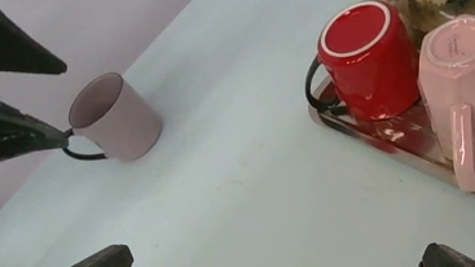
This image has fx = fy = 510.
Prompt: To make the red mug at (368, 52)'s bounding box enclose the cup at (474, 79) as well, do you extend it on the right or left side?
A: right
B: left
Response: A

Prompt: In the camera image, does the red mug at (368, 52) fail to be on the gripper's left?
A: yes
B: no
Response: A

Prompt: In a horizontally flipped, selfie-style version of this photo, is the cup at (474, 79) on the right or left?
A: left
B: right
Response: A

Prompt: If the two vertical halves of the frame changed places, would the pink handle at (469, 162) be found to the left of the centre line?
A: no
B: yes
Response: B

